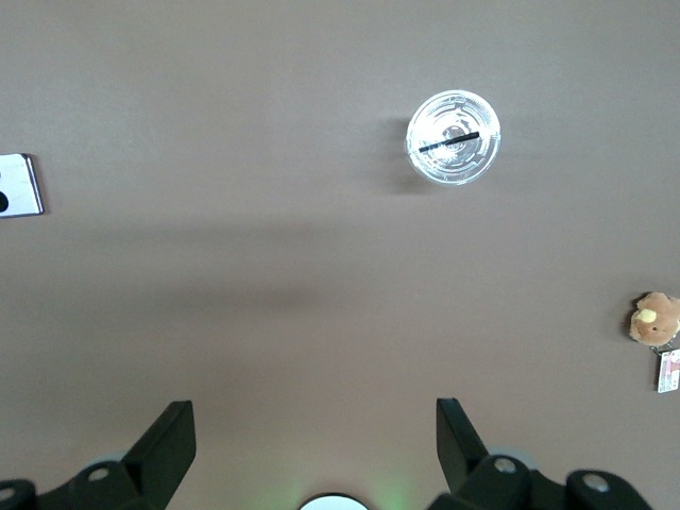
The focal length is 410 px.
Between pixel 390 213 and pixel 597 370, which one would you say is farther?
pixel 597 370

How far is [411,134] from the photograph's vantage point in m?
0.43

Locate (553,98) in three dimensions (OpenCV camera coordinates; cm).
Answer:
(28.3, -21.3, 54.8)

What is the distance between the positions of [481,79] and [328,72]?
20.5 cm

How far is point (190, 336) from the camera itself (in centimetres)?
63.6

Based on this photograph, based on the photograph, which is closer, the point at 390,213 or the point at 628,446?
the point at 390,213

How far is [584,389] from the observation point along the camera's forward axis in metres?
0.64

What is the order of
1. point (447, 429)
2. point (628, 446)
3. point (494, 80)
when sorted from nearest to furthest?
point (447, 429)
point (494, 80)
point (628, 446)

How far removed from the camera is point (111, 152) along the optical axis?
57.9 centimetres

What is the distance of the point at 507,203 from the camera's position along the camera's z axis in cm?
58.0

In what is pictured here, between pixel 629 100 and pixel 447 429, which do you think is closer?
pixel 447 429

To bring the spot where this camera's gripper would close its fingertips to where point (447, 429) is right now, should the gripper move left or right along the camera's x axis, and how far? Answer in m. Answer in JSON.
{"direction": "right", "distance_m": 0.045}

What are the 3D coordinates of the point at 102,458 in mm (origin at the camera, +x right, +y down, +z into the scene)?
(-406, 341, 687)

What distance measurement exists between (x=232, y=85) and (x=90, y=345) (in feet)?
1.50

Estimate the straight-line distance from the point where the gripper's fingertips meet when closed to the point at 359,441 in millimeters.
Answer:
560

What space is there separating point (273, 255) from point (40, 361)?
1.381ft

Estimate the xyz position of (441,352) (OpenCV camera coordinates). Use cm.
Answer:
(15.2, 14.7, 63.0)

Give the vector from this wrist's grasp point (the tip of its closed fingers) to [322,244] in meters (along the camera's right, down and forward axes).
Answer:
(-0.019, -0.077, 0.436)

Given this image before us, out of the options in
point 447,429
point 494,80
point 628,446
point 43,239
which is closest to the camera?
point 447,429

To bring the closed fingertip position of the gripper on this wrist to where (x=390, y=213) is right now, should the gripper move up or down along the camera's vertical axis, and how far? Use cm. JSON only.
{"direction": "up", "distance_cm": 12.2}

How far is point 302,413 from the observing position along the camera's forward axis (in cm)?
65.9

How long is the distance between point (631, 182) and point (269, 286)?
536 millimetres

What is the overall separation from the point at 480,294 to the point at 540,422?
0.786ft

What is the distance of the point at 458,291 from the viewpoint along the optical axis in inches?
24.00

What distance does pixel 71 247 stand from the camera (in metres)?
0.61

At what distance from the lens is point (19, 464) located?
693mm

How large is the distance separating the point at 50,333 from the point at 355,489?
55.4 cm
